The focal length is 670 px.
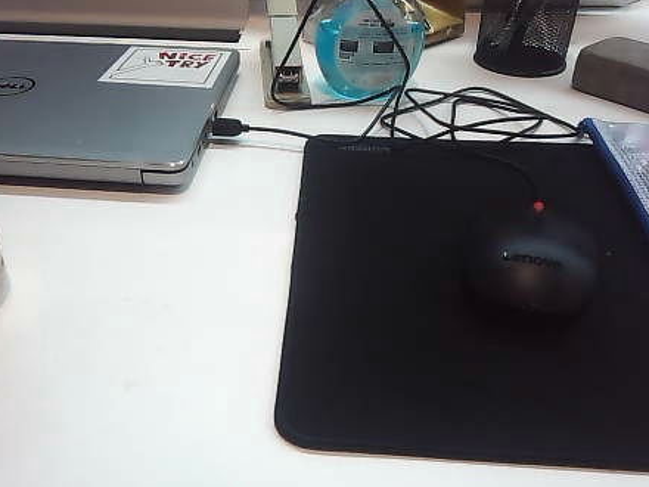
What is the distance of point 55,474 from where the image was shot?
9.69 inches

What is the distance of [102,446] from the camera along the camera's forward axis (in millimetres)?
258

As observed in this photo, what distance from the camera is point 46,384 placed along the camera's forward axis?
0.28 metres

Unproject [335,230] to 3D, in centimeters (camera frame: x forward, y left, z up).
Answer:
(39.4, -0.6, 0.7)

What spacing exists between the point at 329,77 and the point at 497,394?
348 millimetres

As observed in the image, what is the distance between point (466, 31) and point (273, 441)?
0.59m

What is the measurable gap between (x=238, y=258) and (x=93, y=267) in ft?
0.26

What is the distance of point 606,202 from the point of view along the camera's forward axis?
0.43 m

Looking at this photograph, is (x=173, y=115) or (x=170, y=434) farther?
(x=173, y=115)

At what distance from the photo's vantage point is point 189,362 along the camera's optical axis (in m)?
0.30

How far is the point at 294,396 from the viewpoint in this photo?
0.928 feet

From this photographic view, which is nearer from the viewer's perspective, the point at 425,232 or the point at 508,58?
the point at 425,232

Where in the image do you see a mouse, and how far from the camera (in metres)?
[528, 264], 0.326 metres

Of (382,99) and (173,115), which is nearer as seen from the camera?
(173,115)

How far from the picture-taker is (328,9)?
0.56m

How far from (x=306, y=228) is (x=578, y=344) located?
160 millimetres

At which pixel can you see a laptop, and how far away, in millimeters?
(75, 105), 484 millimeters

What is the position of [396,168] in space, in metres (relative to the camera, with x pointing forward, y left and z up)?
(0.464, -0.049, 0.051)

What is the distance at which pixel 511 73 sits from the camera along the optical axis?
24.97 inches
